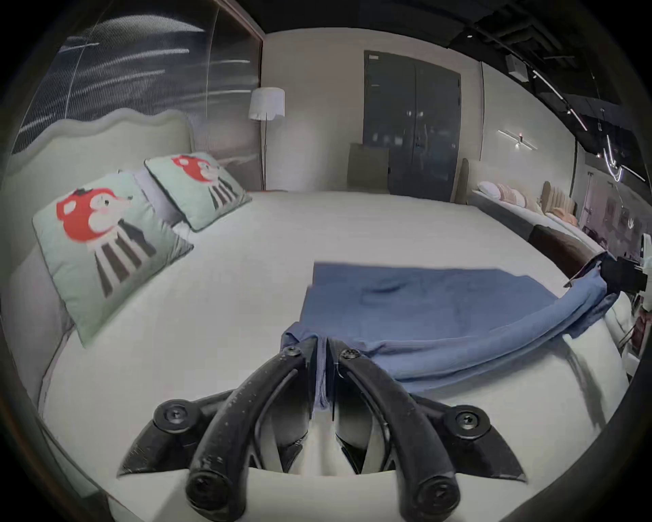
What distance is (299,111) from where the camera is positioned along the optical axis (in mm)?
1990

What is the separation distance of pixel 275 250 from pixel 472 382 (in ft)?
1.568

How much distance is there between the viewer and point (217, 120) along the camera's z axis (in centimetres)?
123.3

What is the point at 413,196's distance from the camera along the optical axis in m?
2.564

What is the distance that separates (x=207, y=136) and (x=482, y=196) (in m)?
3.103

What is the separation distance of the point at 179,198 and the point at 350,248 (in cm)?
65.0

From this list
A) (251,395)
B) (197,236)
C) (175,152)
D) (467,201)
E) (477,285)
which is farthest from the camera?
(467,201)

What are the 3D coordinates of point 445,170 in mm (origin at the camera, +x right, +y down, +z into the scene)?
(1751, -1335, 2298)

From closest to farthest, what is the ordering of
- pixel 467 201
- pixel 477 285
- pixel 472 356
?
1. pixel 472 356
2. pixel 477 285
3. pixel 467 201

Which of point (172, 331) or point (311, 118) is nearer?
point (172, 331)

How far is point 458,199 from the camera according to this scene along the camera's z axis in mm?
2400

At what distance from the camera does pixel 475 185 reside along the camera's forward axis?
2.094m

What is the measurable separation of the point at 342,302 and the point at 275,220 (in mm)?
462

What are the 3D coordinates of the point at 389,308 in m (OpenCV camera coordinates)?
(0.100, 0.076, 0.293)

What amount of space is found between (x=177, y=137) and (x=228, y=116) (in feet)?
2.883

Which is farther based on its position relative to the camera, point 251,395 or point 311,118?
point 311,118

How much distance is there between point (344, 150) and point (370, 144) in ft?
1.160

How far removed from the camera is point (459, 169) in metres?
2.244

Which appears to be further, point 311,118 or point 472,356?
point 311,118

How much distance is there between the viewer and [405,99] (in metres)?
1.831

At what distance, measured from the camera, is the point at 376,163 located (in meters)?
1.598

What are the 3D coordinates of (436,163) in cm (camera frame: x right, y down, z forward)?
(159.1, -139.4, 226.9)

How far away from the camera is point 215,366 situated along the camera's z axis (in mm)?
205
